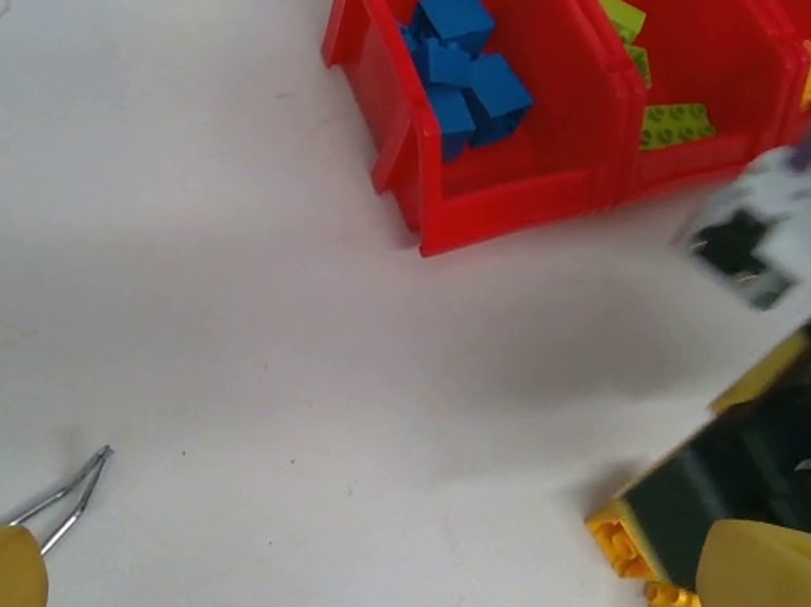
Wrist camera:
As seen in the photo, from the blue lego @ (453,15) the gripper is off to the left.
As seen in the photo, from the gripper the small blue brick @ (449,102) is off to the right.
